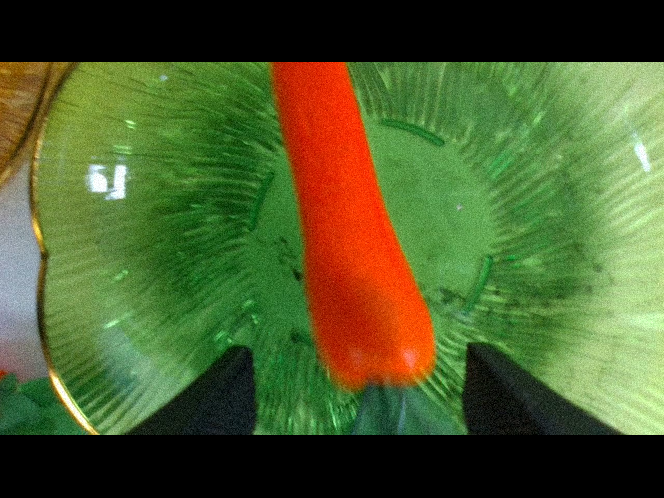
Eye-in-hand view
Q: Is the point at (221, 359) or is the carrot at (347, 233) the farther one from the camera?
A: The farther one is the carrot at (347, 233).
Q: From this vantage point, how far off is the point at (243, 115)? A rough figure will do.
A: Its depth is about 19 cm.
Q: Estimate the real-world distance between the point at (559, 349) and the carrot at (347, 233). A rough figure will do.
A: 10 cm or so.
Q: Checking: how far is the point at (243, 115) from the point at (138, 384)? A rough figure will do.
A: 12 cm or so.
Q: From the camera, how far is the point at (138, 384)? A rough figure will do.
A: Roughly 19 cm.
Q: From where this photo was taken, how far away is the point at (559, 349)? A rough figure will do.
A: 19 cm from the camera.
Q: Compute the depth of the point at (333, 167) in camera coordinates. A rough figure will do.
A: Approximately 17 cm.
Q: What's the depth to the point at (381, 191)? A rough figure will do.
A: 20 cm, roughly.
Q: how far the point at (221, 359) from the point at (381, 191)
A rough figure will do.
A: They're about 11 cm apart.
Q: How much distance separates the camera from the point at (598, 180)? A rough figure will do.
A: Roughly 18 cm.
